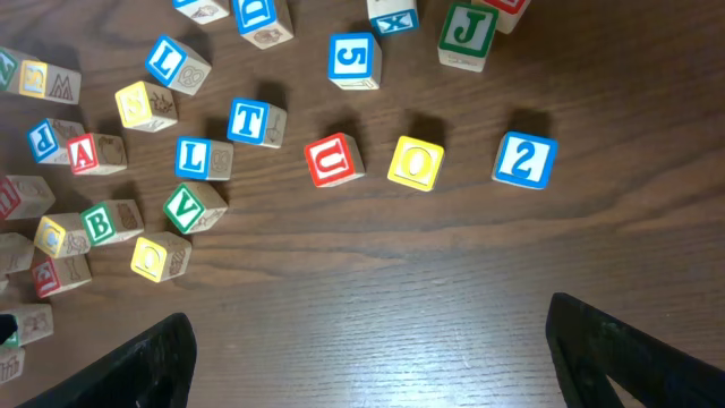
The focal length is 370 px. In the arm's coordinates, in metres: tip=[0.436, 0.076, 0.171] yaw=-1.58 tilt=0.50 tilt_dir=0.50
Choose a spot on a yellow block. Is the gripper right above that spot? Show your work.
Yellow block: pixel (416, 163)
Where the gripper would land: (423, 252)
Error right in the image ≈ -0.002 m
Error up in the image ≈ 0.061 m
Image right, in the arm's axes = (cos(yaw), sin(yaw)) = (cos(-1.58), sin(-1.58)) = (-0.009, -1.000)
Image up, in the arm's axes = (-sin(yaw), cos(yaw)) = (1.000, -0.009)
Move = error right × image right + error up × image up = -0.002 × (-0.009, -1.000) + 0.061 × (1.000, -0.009) = (0.061, 0.001) m
Goal = tip + move = (0.436, 0.076) + (0.061, 0.001) = (0.497, 0.077) m
Length of the move = √(0.061² + 0.001²) = 0.061 m
Lined up (within 0.02 m)? 0.061 ≥ 0.02, so no
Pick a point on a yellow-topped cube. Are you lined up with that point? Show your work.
Yellow-topped cube: pixel (144, 100)
Where the gripper would land: (423, 252)
Error right in the image ≈ -0.215 m
Error up in the image ≈ 0.116 m
Image right, in the arm's axes = (cos(yaw), sin(yaw)) = (cos(-1.58), sin(-1.58)) = (-0.009, -1.000)
Image up, in the arm's axes = (-sin(yaw), cos(yaw)) = (1.000, -0.009)
Move = error right × image right + error up × image up = -0.215 × (-0.009, -1.000) + 0.116 × (1.000, -0.009) = (0.118, 0.214) m
Goal = tip + move = (0.436, 0.076) + (0.118, 0.214) = (0.554, 0.290) m
Length of the move = √(0.118² + 0.214²) = 0.244 m
Lined up (within 0.02 m)? 0.244 ≥ 0.02, so no
